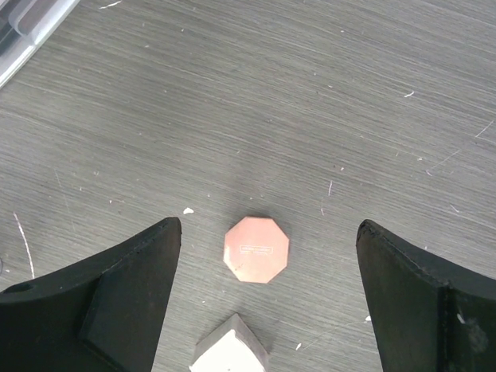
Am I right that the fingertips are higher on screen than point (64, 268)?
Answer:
Yes
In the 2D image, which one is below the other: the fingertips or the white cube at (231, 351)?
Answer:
The white cube at (231, 351)
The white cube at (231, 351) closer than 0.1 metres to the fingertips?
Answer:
No
